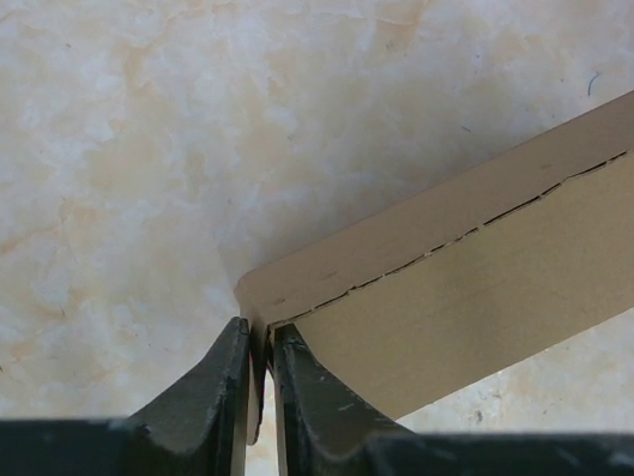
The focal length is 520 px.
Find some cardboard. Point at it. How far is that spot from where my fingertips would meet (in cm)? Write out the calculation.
Where the fingertips would meet: at (261, 334), depth: about 14.9 cm
Cardboard: at (583, 248), depth: about 18.5 cm
Ahead = object depth - fingertip depth = 18.5 - 14.9 = 3.6 cm
Right of the fingertips: about 11.6 cm
Down from the fingertips: about -2.6 cm
Distance = sqrt(ahead^2 + right^2 + down^2) = sqrt(3.6^2 + 11.6^2 + (-2.6)^2) = 12.4 cm
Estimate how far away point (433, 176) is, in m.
0.374
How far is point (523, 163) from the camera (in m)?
0.194
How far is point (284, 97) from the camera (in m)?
0.372
